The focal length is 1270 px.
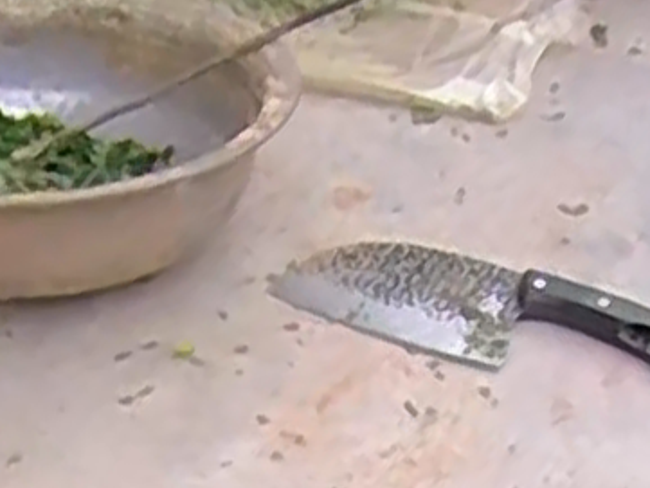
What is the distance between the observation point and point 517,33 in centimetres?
103.9

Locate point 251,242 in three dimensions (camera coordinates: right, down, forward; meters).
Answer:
(-0.049, -0.001, 0.836)

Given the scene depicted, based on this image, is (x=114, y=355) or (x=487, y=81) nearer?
(x=114, y=355)

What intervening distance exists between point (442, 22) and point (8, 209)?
1.536ft

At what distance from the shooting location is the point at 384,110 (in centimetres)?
98.1

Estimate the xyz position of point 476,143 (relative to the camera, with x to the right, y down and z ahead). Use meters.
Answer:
(0.110, -0.074, 0.942)

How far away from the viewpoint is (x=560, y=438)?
27.37 inches

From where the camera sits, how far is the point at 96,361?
736mm

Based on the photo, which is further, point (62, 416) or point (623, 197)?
point (623, 197)

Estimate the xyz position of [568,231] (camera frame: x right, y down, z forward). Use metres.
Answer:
(0.159, -0.008, 0.853)

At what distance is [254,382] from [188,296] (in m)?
0.088

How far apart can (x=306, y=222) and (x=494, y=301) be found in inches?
5.96

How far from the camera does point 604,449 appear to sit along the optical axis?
693 mm

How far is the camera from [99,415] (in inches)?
27.37

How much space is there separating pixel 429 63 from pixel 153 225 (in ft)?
1.192

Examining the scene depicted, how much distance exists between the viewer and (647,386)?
73.7 cm

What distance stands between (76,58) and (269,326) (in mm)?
279

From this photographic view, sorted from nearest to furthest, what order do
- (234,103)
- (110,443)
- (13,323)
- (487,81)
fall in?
(110,443), (13,323), (234,103), (487,81)

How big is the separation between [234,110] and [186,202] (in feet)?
0.472

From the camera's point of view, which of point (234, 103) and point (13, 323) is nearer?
point (13, 323)

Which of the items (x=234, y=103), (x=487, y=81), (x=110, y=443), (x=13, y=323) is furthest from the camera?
(x=487, y=81)

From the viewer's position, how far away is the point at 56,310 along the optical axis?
769 millimetres

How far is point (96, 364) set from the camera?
0.734 m
